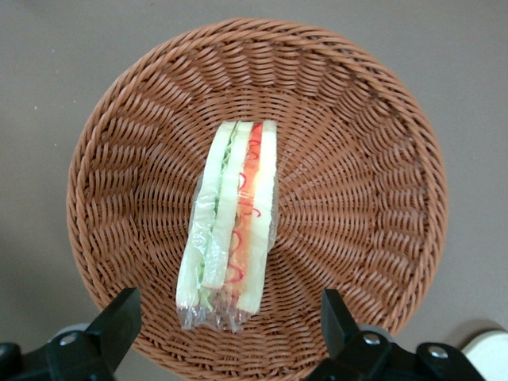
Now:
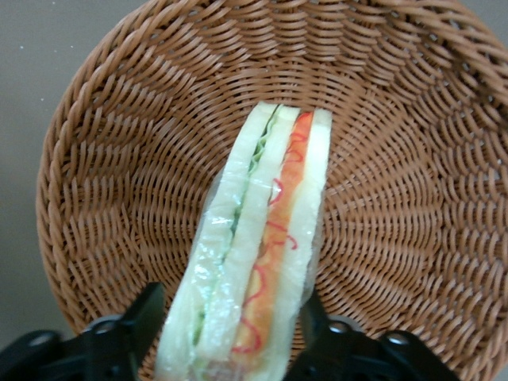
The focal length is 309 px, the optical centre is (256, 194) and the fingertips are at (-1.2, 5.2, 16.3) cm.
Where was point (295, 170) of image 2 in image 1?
[253, 164]
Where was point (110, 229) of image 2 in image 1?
[124, 236]
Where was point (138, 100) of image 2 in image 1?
[133, 133]
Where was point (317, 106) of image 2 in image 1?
[266, 118]
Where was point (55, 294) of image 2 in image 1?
[90, 290]
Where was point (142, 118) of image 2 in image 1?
[137, 146]
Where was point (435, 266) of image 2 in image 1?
[377, 225]
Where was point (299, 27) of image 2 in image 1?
[242, 65]
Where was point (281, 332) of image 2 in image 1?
[255, 267]
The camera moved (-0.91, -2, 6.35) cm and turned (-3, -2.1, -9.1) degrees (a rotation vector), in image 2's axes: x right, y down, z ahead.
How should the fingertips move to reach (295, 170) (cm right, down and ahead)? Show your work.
Match in image 1: (253, 164)
Lens distortion: small
Corrected for the turn = (253, 164) rotated by (3, 2.1, 9.1) degrees = (270, 148)
Parallax in x = 270 - 295 = -25 px
Pixels from centre = 270 - 256 = 14 px
Depth = (focal length * move right - pixels from centre * move ahead) / parallax = (309 * (-0.91) - 14 * 6.35) / (-25) = (-281.19 - 88.9) / (-25) = -370.09 / (-25) = 14.8 cm
Right of the camera = (x - centre x) * depth / focal length = (295 - 256) * 14.8 / 309 = 1.9 cm
Down from the camera = (y - centre y) * depth / focal length = (170 - 194) * 14.8 / 309 = -1.1 cm
From the fingertips = (right, down, depth) - fingertips = (1.9, -1.1, 14.8) - (-1.2, 5.2, 16.3) = (3.1, -6.3, -1.5) cm
Would the fingertips close on that exact spot? no
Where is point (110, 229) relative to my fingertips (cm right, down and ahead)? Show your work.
Match in image 1: (124, 236)
Lens distortion: small
Corrected for the turn = (124, 236) rotated by (3, 2.1, 9.1) degrees = (134, 199)
Parallax in y = 199 - 229 = -30 px
Pixels from centre = 199 - 194 = 5 px
Depth = (focal length * move down - pixels from centre * move ahead) / parallax = (309 * (-2) - 5 * 6.35) / (-30) = (-618 - 31.75) / (-30) = -649.75 / (-30) = 21.7 cm
Right of the camera = (x - centre x) * depth / focal length = (110 - 256) * 21.7 / 309 = -10.3 cm
Down from the camera = (y - centre y) * depth / focal length = (229 - 194) * 21.7 / 309 = 2.5 cm
From the fingertips = (right, down, depth) - fingertips = (-10.3, 2.5, 21.7) - (-1.2, 5.2, 16.3) = (-9.1, -2.7, 5.4) cm
Would the fingertips close on that exact spot? no
